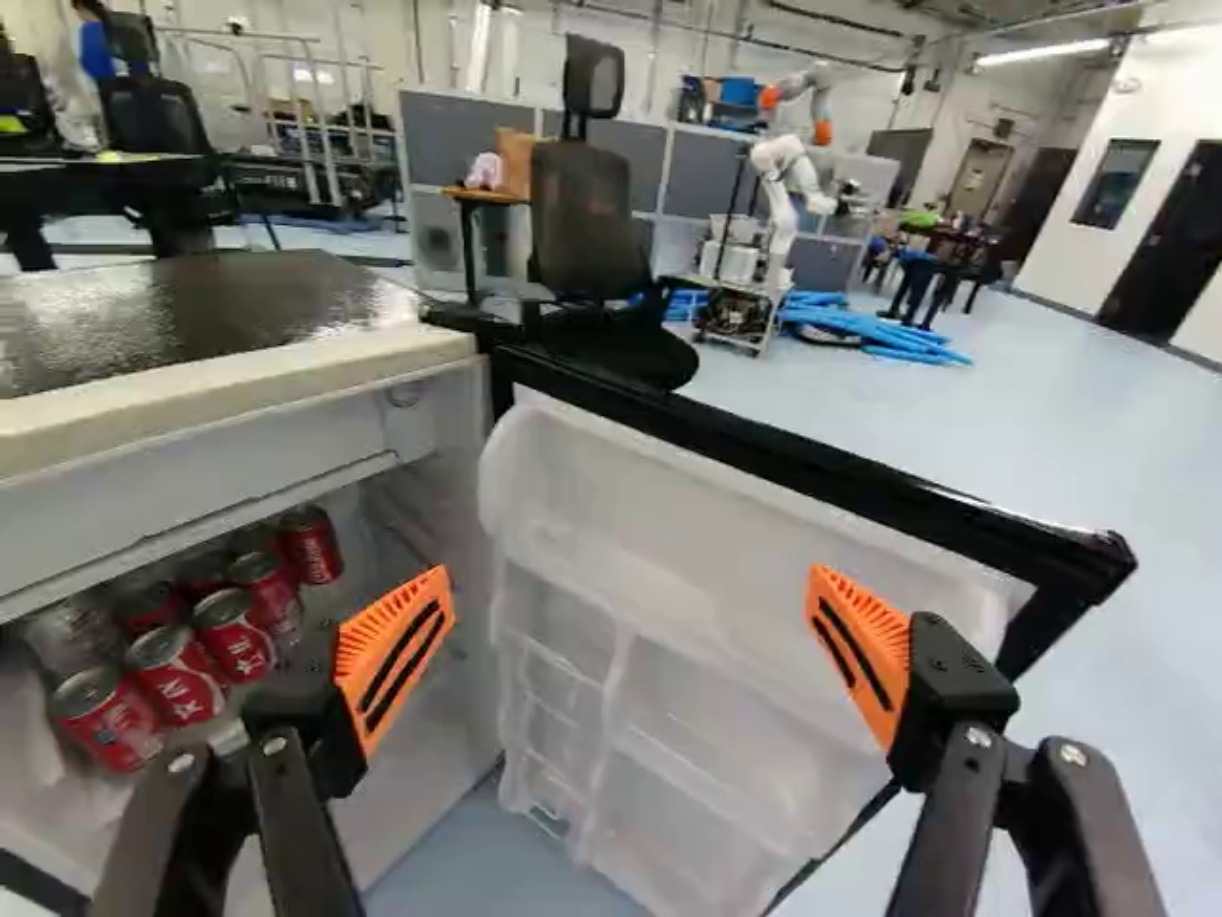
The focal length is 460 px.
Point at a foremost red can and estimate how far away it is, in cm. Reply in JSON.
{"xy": [167, 660], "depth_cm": 42.9}
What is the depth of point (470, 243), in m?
2.871
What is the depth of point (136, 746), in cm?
41.7
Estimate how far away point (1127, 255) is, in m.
5.195
